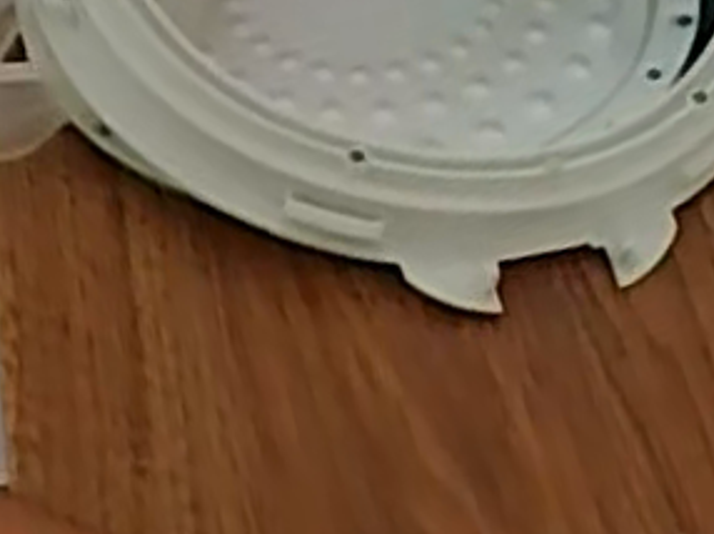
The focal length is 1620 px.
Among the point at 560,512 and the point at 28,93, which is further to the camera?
the point at 28,93

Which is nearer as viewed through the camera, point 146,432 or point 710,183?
point 146,432

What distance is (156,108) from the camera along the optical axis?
15.49 inches

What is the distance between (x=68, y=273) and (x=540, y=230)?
11.3cm

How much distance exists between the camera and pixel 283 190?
1.219ft

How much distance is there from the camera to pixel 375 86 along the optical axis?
1.390ft

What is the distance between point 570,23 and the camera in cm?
43.5

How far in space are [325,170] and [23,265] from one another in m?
0.08

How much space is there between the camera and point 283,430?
14.30 inches

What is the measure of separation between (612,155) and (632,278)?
3.0 cm

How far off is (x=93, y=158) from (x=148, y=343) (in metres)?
0.06

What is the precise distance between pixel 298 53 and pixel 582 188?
0.295 feet

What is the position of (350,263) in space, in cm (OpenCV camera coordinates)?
(-0.1, -0.1, 38.0)

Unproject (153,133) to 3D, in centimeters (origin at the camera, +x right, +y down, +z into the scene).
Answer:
(-4.9, -3.2, 39.5)

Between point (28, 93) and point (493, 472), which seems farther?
point (28, 93)

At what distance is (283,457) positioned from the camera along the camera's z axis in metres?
0.36

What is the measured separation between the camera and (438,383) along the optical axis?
0.37 metres

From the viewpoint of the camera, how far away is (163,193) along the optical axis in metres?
0.40

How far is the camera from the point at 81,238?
0.39m

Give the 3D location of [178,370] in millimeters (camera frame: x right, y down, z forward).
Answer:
(-41, 24, 373)

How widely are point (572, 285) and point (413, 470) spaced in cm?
6.2
